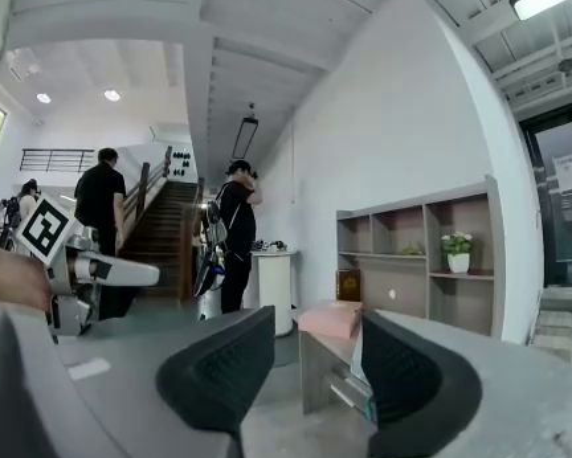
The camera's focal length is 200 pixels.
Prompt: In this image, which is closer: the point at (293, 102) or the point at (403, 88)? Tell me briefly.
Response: The point at (403, 88).

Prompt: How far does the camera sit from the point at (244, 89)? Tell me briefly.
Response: Close to 2.022 m.

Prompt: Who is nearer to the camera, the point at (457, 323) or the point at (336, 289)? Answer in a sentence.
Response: Pretty sure it's the point at (457, 323).

